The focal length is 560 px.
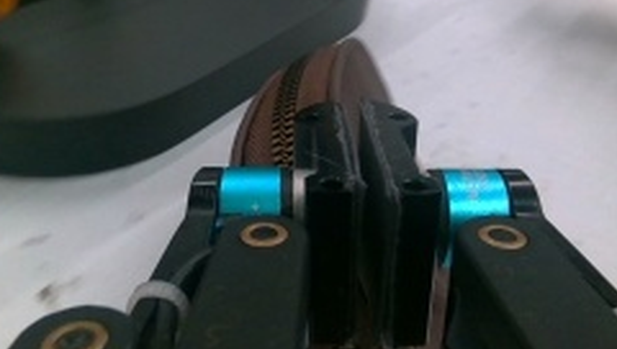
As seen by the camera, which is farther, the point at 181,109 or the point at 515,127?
the point at 515,127

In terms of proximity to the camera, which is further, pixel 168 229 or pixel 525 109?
pixel 525 109

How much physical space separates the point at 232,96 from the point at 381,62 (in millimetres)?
103

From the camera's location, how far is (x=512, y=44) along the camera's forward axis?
36.5 cm

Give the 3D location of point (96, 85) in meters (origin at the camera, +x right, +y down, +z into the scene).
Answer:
(-0.099, -0.041, 0.256)

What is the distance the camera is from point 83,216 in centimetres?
20.2

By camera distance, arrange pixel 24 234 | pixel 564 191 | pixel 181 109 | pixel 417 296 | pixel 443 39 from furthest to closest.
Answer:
pixel 443 39, pixel 564 191, pixel 181 109, pixel 24 234, pixel 417 296

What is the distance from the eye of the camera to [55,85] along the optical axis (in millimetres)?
250

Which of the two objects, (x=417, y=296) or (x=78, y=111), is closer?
(x=417, y=296)

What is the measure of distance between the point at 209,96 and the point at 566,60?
249 millimetres

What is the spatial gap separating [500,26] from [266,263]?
14.16 inches

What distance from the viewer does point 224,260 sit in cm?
6.8

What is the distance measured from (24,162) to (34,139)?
0.042ft

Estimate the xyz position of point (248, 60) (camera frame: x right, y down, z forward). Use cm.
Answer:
(-2.7, -5.2, 25.0)

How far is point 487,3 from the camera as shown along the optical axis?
40.6cm

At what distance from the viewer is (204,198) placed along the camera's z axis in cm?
8.9

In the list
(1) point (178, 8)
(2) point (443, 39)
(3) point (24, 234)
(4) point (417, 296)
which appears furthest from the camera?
(2) point (443, 39)

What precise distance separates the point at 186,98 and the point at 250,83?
0.046 m

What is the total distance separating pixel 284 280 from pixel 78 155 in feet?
0.542

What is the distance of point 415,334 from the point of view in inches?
3.50

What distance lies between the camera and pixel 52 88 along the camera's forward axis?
9.79 inches

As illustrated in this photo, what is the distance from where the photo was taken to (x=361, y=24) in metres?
0.345

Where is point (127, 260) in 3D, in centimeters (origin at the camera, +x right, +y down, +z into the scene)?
(-6.2, 2.9, 19.2)
